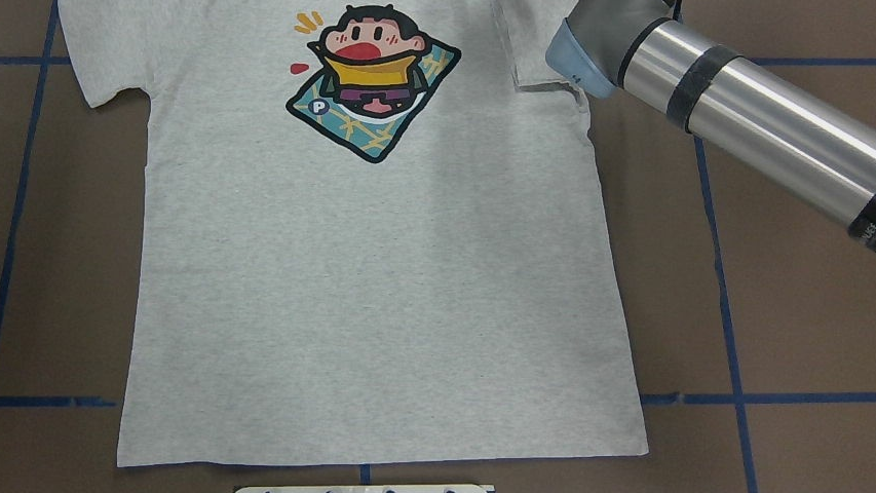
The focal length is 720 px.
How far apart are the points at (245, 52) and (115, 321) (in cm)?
35.0
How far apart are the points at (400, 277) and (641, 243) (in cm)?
27.9
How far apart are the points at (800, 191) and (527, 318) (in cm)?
32.3
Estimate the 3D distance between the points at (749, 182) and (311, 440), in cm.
58.0
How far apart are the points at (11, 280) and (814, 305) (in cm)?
89.0
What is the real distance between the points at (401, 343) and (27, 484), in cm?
40.4
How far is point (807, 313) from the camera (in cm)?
79.4
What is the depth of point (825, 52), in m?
0.909
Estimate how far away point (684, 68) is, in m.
0.602
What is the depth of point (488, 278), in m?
0.799
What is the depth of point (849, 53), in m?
0.911
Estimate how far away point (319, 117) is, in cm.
86.2
